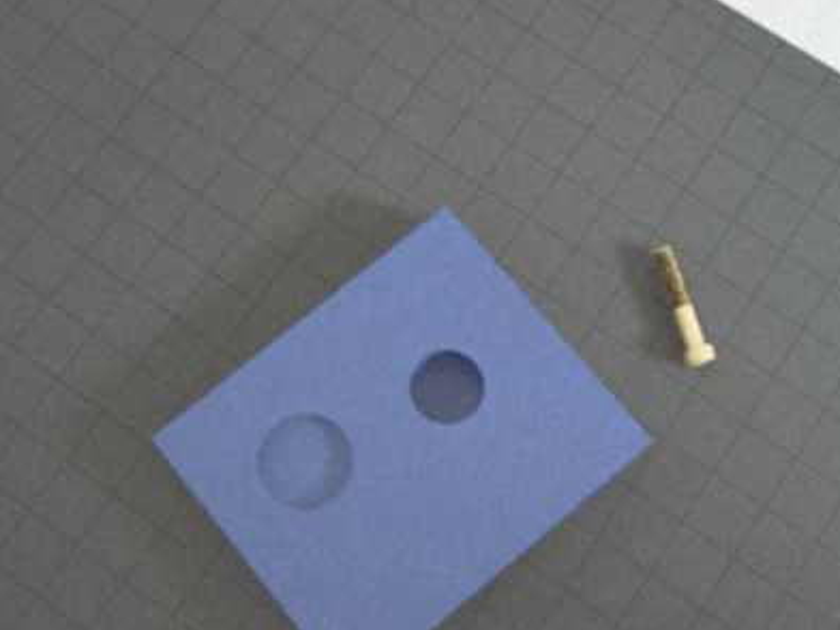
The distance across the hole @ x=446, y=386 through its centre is 19 millimeters.
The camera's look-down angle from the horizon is 76 deg.
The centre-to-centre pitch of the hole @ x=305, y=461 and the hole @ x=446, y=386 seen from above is 41 millimeters.
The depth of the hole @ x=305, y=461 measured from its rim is 3 millimeters.
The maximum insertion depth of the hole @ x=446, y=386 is 11 millimeters.
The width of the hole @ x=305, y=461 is 24 millimeters.
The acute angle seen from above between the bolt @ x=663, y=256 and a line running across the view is 74 deg.
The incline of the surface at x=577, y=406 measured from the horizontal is 0 deg.
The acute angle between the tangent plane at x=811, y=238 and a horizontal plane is 0 deg.
